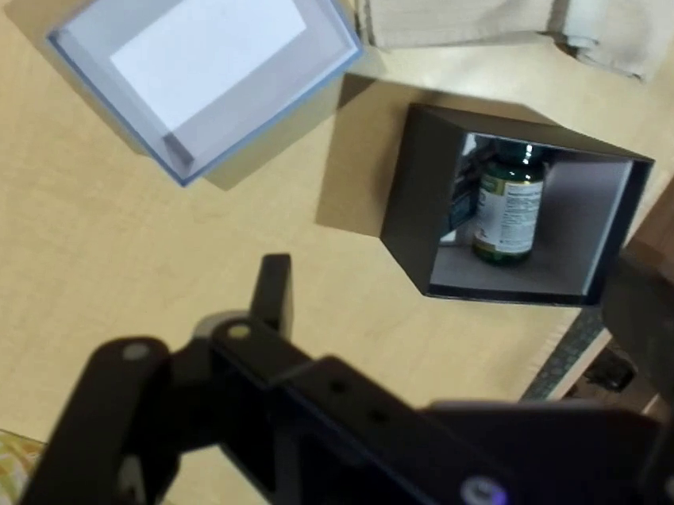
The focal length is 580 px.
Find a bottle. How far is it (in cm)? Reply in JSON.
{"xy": [514, 170], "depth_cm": 47.2}
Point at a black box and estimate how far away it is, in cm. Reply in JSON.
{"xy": [595, 180], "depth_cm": 47.7}
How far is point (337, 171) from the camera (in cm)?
48.3
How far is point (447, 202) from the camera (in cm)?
39.2
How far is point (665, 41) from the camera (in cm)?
49.9
